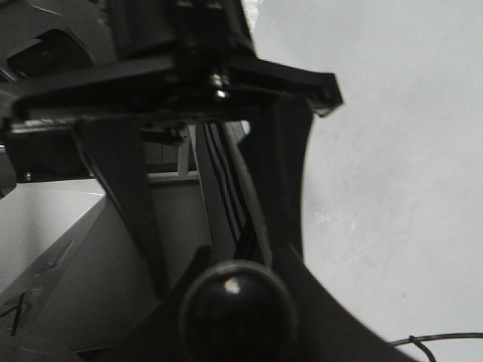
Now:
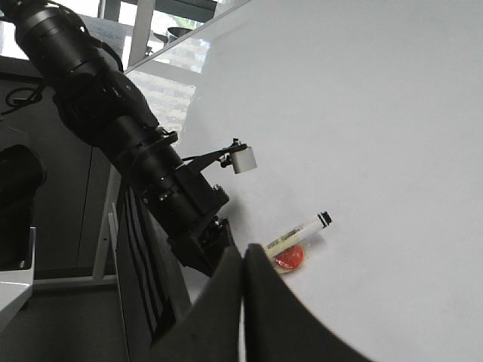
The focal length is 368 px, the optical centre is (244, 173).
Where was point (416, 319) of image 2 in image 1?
out of view
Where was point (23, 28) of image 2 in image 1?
moved
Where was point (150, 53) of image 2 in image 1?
out of view
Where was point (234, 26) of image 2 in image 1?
out of view
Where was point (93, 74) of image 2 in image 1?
moved
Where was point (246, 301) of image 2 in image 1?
on the gripper
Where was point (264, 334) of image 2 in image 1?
on the gripper
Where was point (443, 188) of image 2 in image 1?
out of view
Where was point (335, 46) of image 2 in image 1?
out of view
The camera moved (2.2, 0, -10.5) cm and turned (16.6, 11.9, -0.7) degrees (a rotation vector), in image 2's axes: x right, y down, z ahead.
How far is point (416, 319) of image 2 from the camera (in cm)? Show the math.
Match in image 1: out of view, so can't triangulate
Depth by eye ≈ 31.2 cm
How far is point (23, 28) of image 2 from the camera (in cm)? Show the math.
Match in image 1: it moved, so can't triangulate
Depth by eye ≈ 32.5 cm
